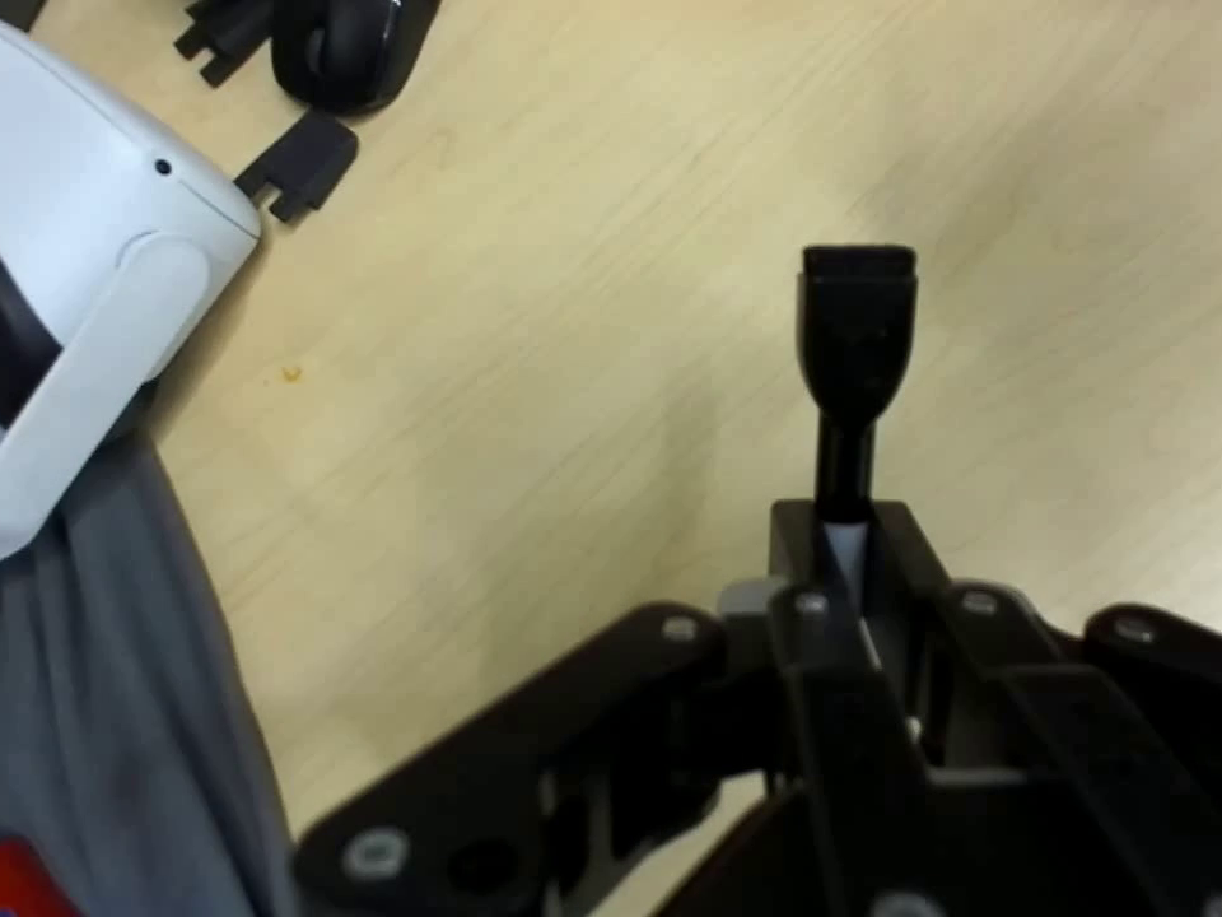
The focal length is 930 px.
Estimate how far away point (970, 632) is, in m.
0.12
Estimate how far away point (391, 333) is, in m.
0.38
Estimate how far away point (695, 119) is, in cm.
37.8
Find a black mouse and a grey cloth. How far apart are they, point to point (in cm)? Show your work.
Black mouse: pixel (346, 42), depth ≈ 37.4 cm
Grey cloth: pixel (52, 727), depth ≈ 34.4 cm
Offset in the image plane ≈ 28.3 cm
Depth offset = 37.4 − 34.4 = 3.0 cm
Straight-line distance = √(offset in the image plane² + depth offset²) = √(28.3² + 3.0²) = 28.5 cm
